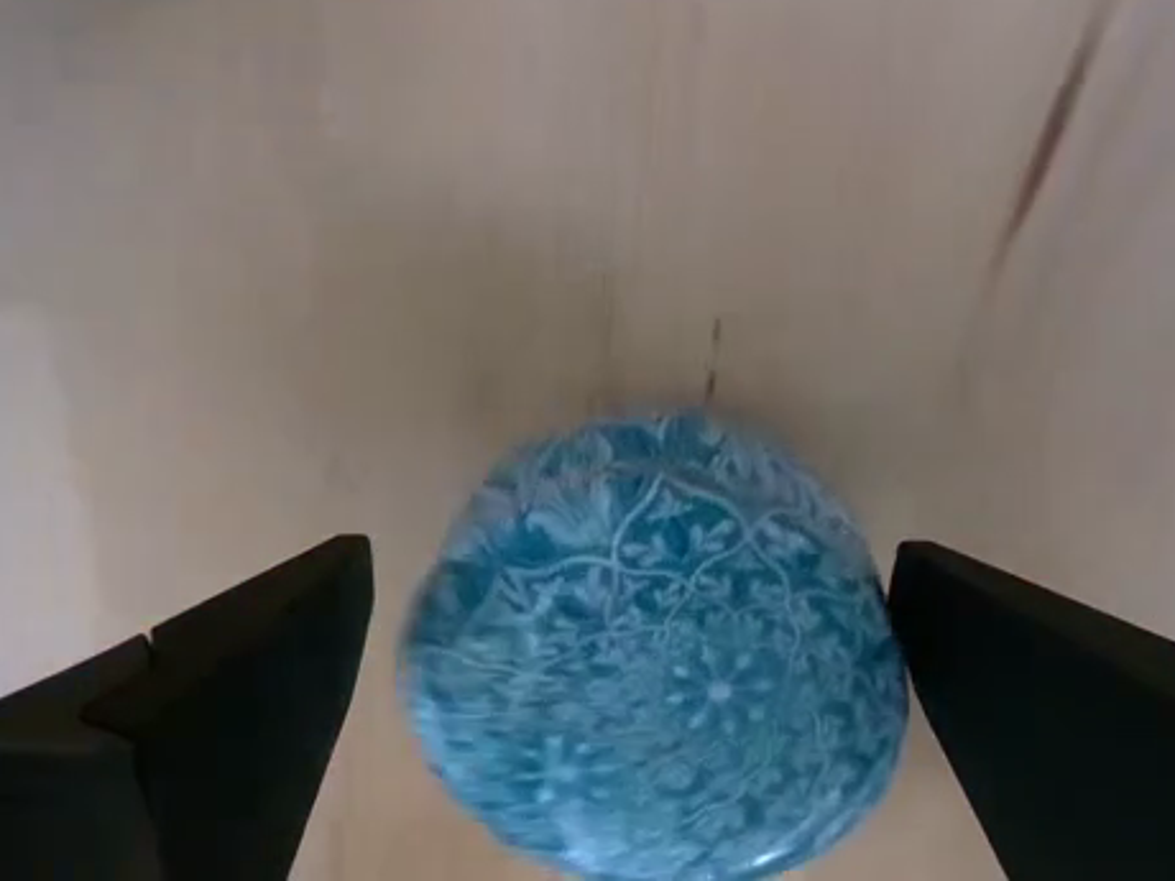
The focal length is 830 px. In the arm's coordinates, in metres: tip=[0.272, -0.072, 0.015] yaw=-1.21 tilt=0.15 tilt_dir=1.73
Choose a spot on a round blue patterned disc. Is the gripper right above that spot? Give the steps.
Round blue patterned disc: pixel (655, 690)
Where the gripper would land: (628, 573)
Gap right in the picture: about 0.005 m
Gap up in the picture: about -0.005 m
Picture right, in the arm's axes = (cos(yaw), sin(yaw)) = (cos(-1.21), sin(-1.21)) = (0.353, -0.936)
Picture up, in the arm's axes = (-sin(yaw), cos(yaw)) = (0.936, 0.353)
Move = gap right * picture right + gap up * picture up = 0.005 * (0.353, -0.936) + (-0.005) * (0.936, 0.353) = (-0.003, -0.006) m
Goal = tip + move = (0.272, -0.072) + (-0.003, -0.006) = (0.269, -0.078) m
Distance to move = sqrt((-0.003)^2 + (-0.006)^2) = 0.007 m
Lined up (within 0.02 m)? 0.007 < 0.02, so yes
